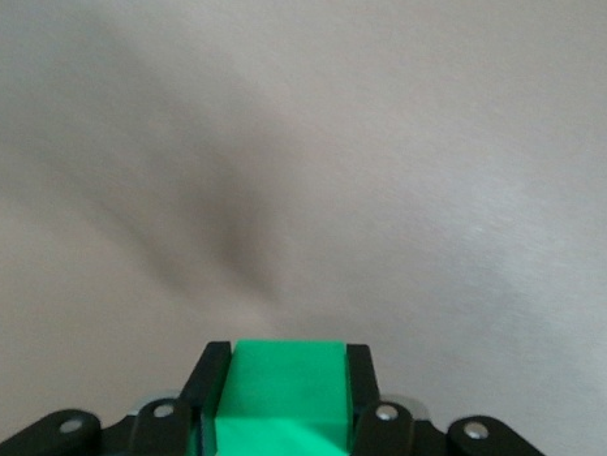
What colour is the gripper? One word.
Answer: Black
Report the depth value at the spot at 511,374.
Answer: Close to 23.8 cm.
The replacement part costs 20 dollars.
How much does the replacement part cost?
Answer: The replacement part costs 20 dollars.
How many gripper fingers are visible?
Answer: Two.
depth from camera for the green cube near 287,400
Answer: The depth is 13.2 cm.
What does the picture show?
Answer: A black gripper holds a green block in front of a plain, pale greyish surface with soft shadows.
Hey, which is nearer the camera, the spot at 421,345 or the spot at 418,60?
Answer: Going with the spot at 418,60.
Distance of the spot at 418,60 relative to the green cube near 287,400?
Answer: I get 13.6 cm.
